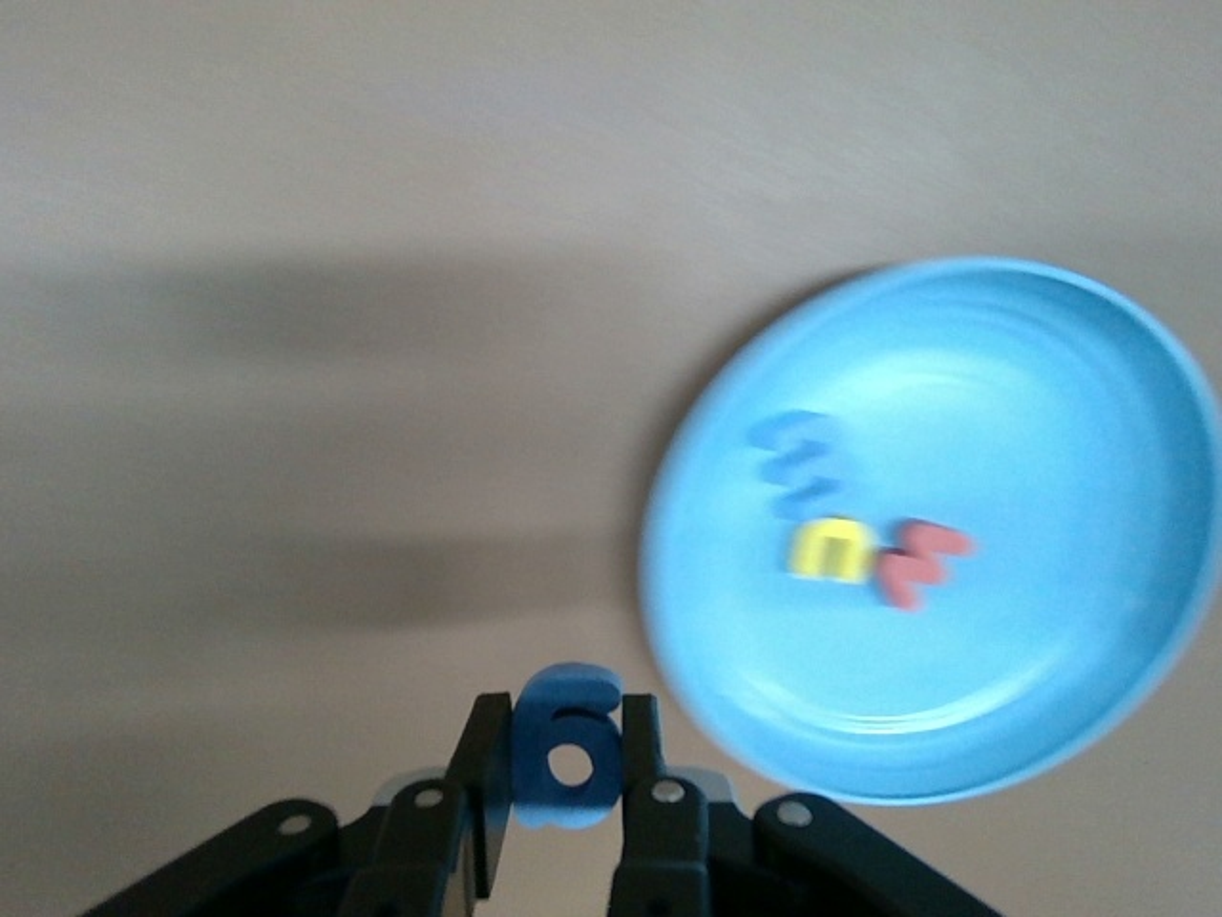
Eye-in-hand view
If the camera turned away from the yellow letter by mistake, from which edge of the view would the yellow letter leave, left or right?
Right.
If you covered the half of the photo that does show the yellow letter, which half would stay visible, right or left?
Left.
